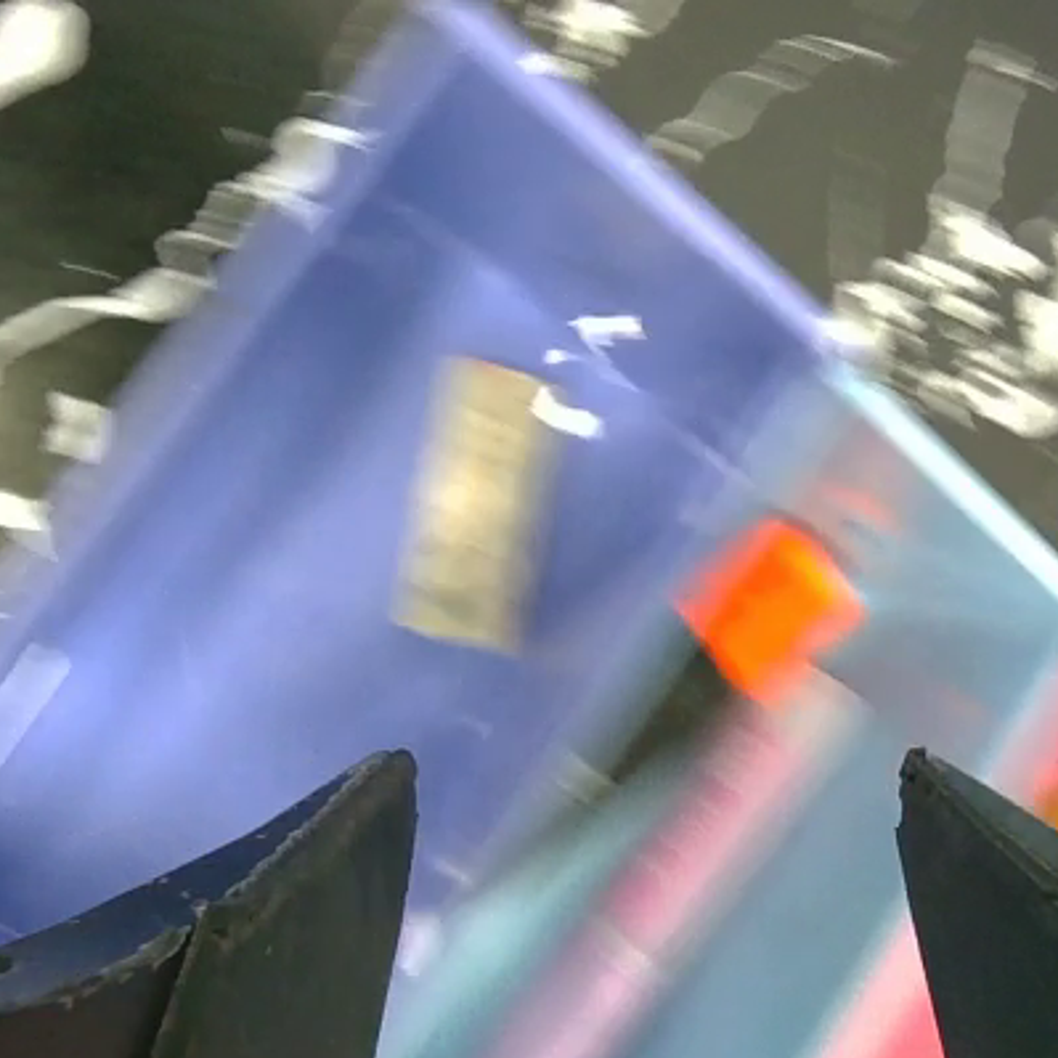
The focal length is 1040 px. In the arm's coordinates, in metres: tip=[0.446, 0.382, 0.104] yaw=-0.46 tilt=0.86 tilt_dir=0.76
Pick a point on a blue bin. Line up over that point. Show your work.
Blue bin: pixel (224, 637)
Where the gripper would land: (517, 714)
Gap right in the image ≈ -0.057 m
Gap up in the image ≈ 0.019 m
Image right, in the arm's axes = (cos(yaw), sin(yaw)) = (cos(-0.46), sin(-0.46)) = (0.896, -0.444)
Image up, in the arm's axes = (-sin(yaw), cos(yaw)) = (0.444, 0.896)
Move = gap right × image right + gap up × image up = -0.057 × (0.896, -0.444) + 0.019 × (0.444, 0.896) = (-0.043, 0.042) m
Goal = tip + move = (0.446, 0.382) + (-0.043, 0.042) = (0.403, 0.424) m
Length of the move = √((-0.043)² + 0.042²) = 0.060 m
Lined up already (within 0.02 m)? 0.060 ≥ 0.02, so no
